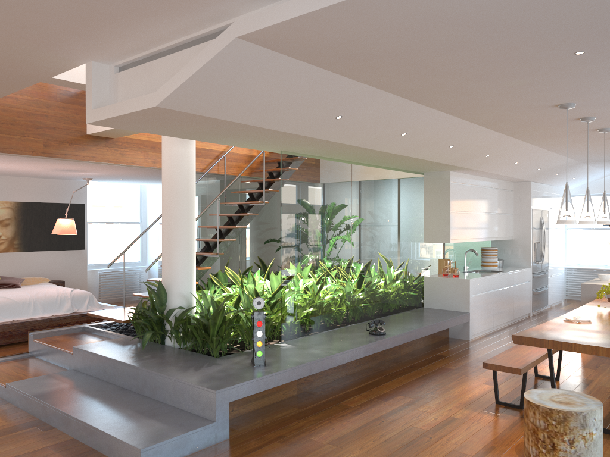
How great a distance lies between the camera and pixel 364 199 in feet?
20.7

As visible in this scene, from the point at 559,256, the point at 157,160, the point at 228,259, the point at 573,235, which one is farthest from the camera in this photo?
the point at 573,235

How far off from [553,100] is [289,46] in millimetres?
2419

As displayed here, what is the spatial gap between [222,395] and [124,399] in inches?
37.7

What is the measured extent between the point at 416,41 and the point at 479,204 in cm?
550

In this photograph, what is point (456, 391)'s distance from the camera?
4.86m

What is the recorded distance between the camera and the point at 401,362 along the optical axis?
5896mm

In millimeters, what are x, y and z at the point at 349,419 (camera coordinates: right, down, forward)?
(350, 1504, 4161)

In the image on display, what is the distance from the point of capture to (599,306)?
5.34 meters

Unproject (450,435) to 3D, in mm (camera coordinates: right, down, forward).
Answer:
(1056, 1506, 3831)

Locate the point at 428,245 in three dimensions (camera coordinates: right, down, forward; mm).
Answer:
(1756, 242, 7540)

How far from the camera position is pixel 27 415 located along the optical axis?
13.9 feet

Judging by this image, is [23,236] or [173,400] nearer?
[173,400]

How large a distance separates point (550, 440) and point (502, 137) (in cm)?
357

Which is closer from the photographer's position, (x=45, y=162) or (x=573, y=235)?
(x=45, y=162)

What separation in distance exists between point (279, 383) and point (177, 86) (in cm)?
239

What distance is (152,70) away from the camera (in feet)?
11.5

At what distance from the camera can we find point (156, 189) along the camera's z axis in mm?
10768

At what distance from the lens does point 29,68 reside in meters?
3.95

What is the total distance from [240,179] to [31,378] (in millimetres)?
4216

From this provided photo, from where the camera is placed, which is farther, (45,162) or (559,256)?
(559,256)

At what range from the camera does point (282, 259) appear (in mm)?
5209

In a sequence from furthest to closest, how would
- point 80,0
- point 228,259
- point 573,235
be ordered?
1. point 573,235
2. point 228,259
3. point 80,0
